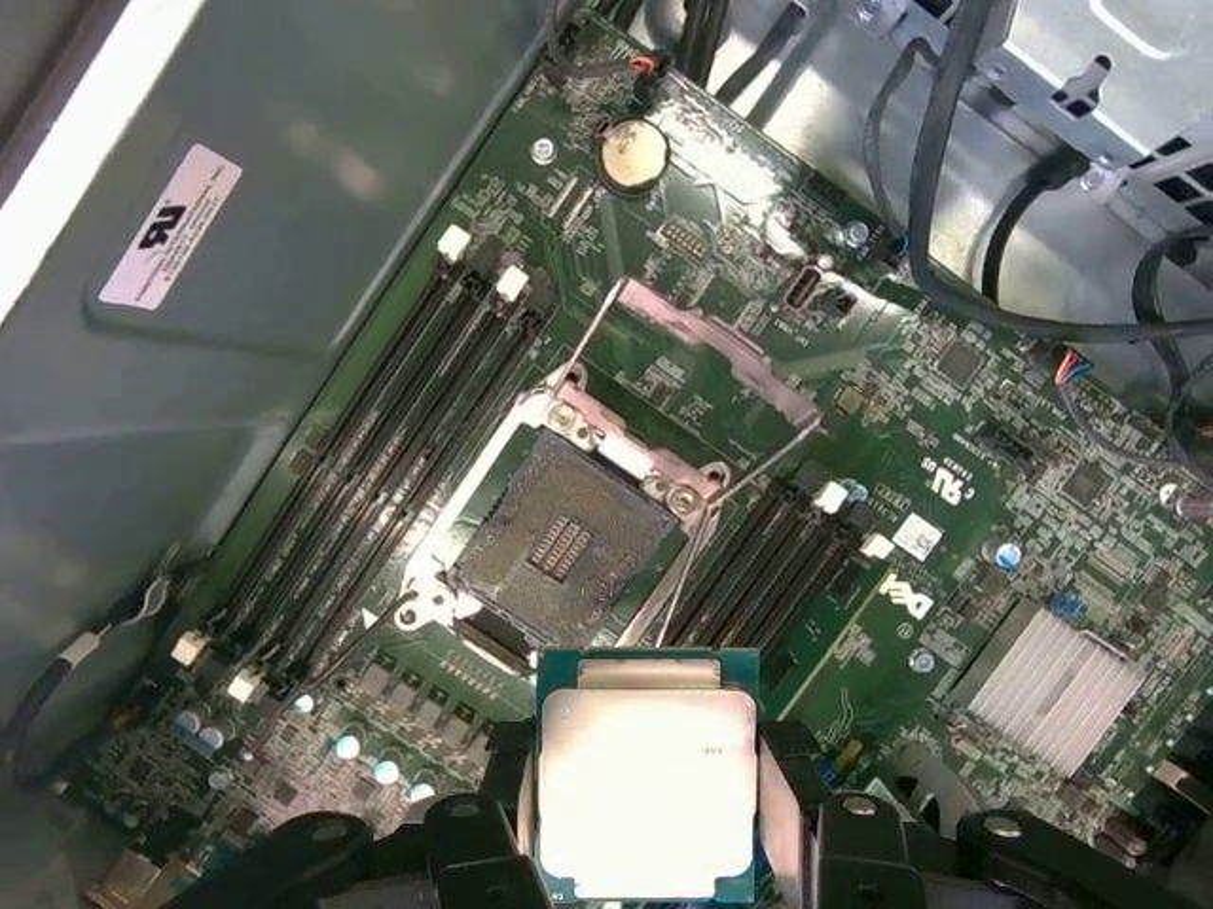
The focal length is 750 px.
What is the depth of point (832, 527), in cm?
23.6
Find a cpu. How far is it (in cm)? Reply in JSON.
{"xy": [649, 777], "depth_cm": 14.3}
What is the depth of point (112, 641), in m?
0.218
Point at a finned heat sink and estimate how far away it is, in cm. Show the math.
Location: (1052, 684)
Endpoints: (1016, 745), (1093, 640)
Apparent size = sqrt((1093 - 1016)**2 + (745 - 640)**2) = 130 px
Physical size ~ 4.3 cm
Depth = focal length * physical size / apparent size = 750 * 4.3 / 130 = 24.8 cm
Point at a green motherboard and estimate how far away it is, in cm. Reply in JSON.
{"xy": [912, 438], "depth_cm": 24.6}
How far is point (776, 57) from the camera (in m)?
0.248
